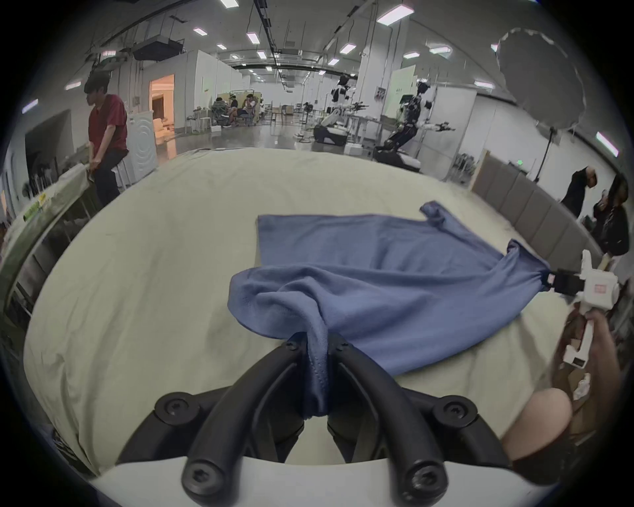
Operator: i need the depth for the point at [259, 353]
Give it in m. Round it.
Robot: 0.18 meters
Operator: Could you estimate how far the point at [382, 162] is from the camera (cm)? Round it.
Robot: 234 centimeters
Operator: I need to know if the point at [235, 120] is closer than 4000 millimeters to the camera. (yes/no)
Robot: no
